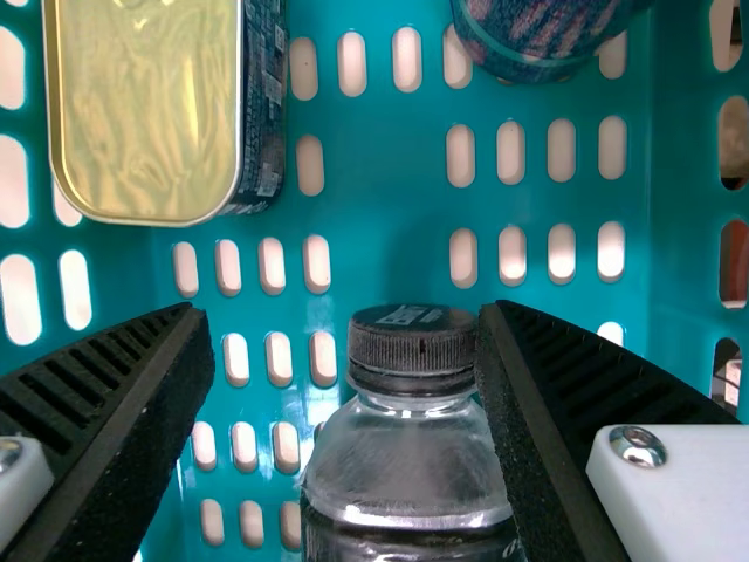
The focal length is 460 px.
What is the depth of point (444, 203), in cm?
17.2
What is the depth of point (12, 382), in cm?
8.3
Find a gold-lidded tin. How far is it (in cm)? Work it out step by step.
Pixel: (146, 107)
Edge pixels: (47, 113), (284, 113)
Size in the image = 284 - 47 = 237 px
True size ≈ 6.9 cm
Depth = focal length * true size / size in the image = 460 * 6.9 / 237 = 13.4 cm
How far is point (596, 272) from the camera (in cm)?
17.0
